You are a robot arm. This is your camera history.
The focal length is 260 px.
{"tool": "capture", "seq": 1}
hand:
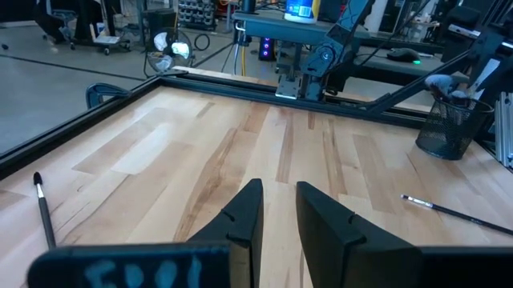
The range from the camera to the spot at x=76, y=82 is 2684 millimeters.
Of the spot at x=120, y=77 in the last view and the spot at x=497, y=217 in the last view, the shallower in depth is the spot at x=497, y=217 in the last view.
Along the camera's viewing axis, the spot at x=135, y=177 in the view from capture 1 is 337 millimeters out.
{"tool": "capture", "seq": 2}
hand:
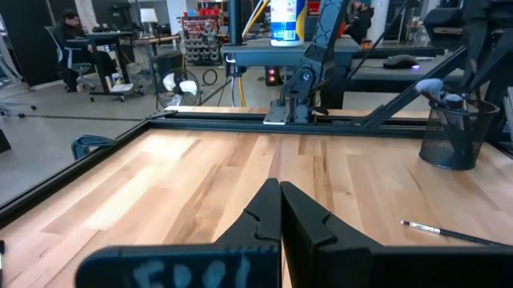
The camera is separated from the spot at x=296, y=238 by 77 millimeters.
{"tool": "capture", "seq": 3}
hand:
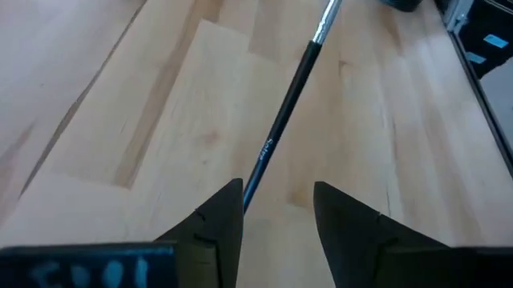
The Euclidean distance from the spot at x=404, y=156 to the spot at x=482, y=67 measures 472 millimeters.
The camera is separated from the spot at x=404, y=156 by 216 millimeters.
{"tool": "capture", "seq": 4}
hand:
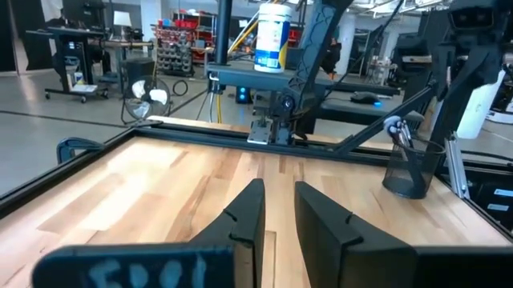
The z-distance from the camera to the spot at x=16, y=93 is 3686 millimeters.
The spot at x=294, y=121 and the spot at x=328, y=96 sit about 477 millimeters from each other.
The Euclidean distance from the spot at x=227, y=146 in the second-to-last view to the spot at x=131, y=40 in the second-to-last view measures 105 millimeters.
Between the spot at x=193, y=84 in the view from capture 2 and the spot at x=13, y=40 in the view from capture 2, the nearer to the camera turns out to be the spot at x=193, y=84 in the view from capture 2.
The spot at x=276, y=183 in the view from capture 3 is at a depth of 166 millimeters.
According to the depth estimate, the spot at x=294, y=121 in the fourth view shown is 622 millimeters from the camera.
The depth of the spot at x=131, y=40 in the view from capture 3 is 183 millimeters.
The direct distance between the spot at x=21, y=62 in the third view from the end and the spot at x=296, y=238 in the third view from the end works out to 5323 millimeters.
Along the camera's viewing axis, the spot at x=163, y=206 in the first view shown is 300 millimeters out.
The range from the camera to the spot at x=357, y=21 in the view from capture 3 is 300 millimeters.
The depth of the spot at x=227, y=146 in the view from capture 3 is 167 millimeters.
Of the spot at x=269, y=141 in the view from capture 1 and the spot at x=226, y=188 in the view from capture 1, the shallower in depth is the spot at x=226, y=188 in the view from capture 1.
